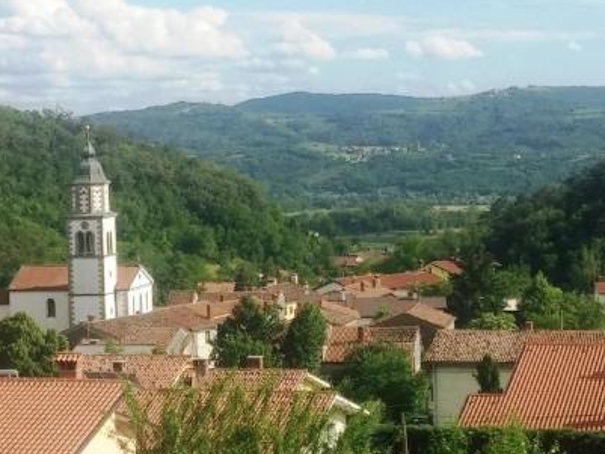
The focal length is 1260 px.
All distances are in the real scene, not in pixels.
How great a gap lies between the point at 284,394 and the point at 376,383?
21.9 metres

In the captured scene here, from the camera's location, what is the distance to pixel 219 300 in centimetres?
7125

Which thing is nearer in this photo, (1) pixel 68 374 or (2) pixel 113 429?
(2) pixel 113 429

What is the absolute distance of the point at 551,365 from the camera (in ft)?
98.0

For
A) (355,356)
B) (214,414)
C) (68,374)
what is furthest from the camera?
(355,356)

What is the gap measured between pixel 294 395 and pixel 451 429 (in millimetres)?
10699

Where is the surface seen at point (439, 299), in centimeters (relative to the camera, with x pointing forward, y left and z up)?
(7648, -839, -443)

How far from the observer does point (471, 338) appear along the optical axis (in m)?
40.1

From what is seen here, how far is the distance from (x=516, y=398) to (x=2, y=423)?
1176 cm

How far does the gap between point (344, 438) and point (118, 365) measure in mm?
19540

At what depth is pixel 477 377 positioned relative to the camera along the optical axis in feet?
126

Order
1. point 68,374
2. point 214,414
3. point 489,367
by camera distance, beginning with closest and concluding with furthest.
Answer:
point 214,414, point 68,374, point 489,367

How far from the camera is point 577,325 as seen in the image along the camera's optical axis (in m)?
53.6

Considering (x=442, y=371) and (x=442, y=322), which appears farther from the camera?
(x=442, y=322)

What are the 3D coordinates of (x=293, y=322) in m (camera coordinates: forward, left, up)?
(47.83, 0.34, -3.63)

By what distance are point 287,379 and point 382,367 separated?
37.0ft

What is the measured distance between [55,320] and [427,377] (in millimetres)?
34031

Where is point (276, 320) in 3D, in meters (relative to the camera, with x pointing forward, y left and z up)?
(49.65, 1.01, -3.71)

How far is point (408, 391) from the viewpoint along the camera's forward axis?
40190 mm

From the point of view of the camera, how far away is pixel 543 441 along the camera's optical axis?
1038 inches

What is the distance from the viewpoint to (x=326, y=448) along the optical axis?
1614cm

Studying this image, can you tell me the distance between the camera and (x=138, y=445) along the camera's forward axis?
639 inches
